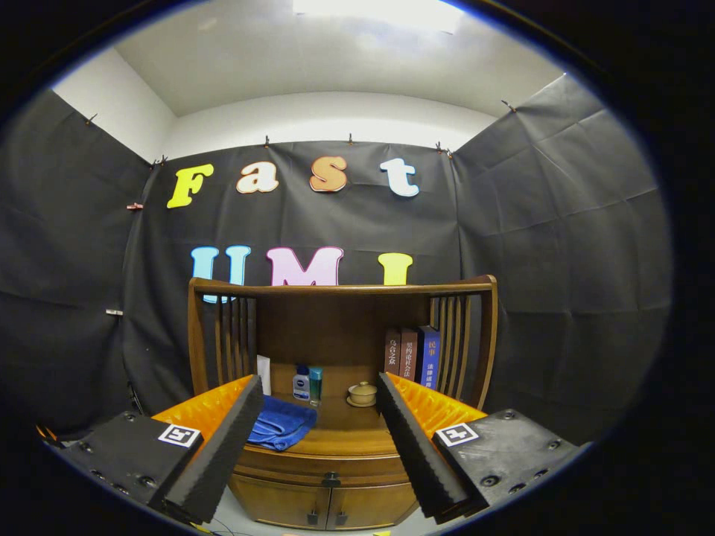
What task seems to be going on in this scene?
tidying or handling items on a desk
Is pixel (135, 299) at a shallower depth than the folded blue cloth located at (281, 421)? (yes/no)
no
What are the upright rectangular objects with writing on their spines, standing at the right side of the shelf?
books
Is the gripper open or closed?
The gripper is open.
